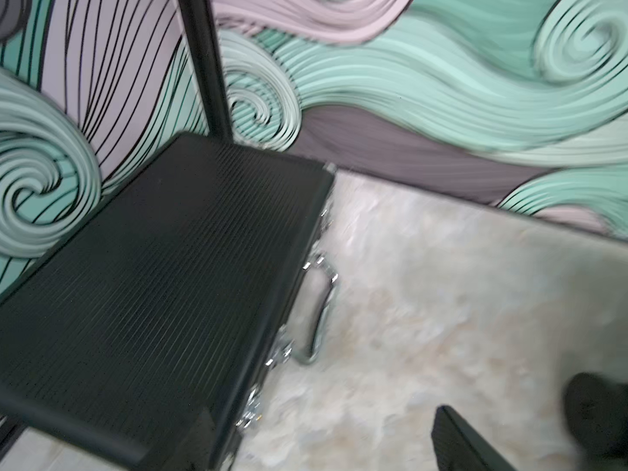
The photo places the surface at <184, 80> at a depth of 38.5 cm.
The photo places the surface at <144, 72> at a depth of 33.0 cm.
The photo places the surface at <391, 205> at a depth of 38.4 cm.
